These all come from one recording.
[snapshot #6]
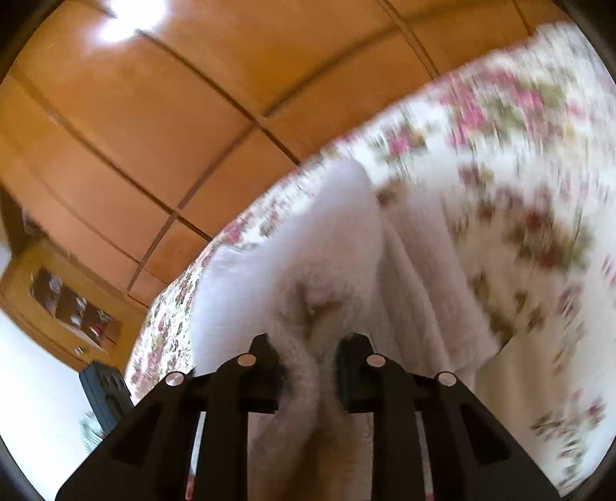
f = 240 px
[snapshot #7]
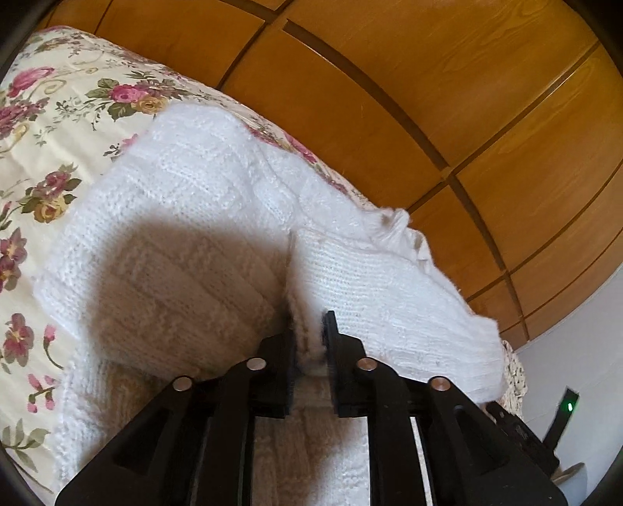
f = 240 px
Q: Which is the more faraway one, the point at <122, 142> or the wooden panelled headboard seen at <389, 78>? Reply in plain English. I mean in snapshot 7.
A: Between the point at <122, 142> and the wooden panelled headboard seen at <389, 78>, the more distant from the lens is the wooden panelled headboard seen at <389, 78>.
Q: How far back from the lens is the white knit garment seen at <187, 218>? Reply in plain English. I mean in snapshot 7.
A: Seen from the camera, the white knit garment seen at <187, 218> lies at a depth of 8.7 centimeters.
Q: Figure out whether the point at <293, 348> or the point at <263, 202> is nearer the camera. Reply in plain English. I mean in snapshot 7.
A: Of the two, the point at <263, 202> and the point at <293, 348>, the one nearest the camera is the point at <293, 348>.
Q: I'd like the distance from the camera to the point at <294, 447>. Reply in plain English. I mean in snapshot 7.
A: The z-distance from the camera to the point at <294, 447> is 8.1 centimeters.
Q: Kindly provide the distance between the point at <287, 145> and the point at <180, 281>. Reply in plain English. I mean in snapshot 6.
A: Measured point to point, the point at <287, 145> and the point at <180, 281> are 50.0 centimeters apart.
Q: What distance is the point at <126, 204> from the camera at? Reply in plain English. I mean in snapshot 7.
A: The depth of the point at <126, 204> is 6.9 centimeters.
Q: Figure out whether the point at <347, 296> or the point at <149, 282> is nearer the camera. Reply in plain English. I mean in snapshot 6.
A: For the point at <149, 282> versus the point at <347, 296>, closer to the camera is the point at <347, 296>.
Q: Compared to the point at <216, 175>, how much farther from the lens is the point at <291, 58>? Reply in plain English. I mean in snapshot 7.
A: The distance from the camera to the point at <291, 58> minus the distance to the point at <216, 175> comes out to 16.0 centimeters.
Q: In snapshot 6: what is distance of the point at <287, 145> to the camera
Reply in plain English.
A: The point at <287, 145> is at a depth of 49.4 centimeters.
